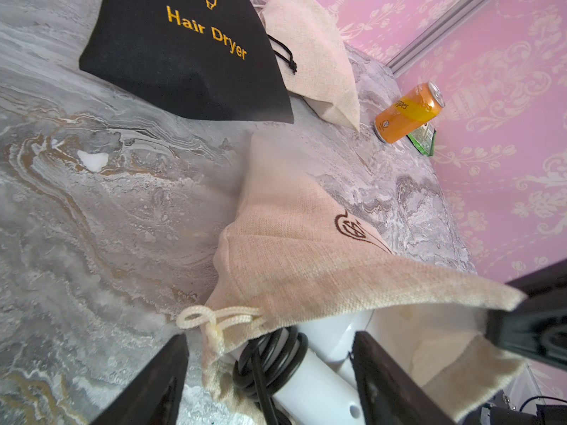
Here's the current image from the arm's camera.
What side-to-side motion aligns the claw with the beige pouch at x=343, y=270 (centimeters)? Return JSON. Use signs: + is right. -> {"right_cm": 3.3}
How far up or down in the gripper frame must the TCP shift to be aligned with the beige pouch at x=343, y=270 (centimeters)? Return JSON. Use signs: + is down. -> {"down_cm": -1.5}
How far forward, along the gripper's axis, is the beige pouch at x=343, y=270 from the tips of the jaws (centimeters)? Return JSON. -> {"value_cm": 2.3}
